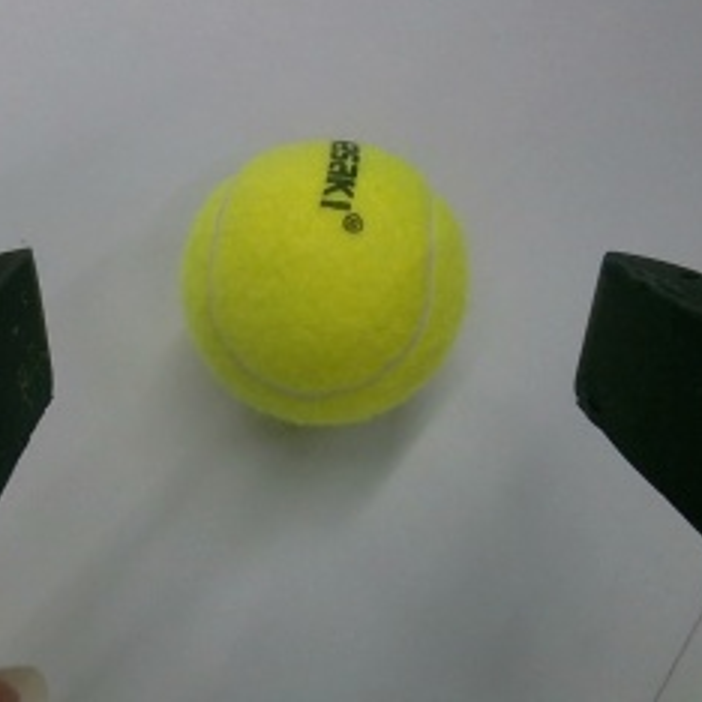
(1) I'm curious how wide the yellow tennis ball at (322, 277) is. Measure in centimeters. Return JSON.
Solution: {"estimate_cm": 6.2}
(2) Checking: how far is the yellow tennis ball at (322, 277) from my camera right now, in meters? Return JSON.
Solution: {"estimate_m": 0.125}
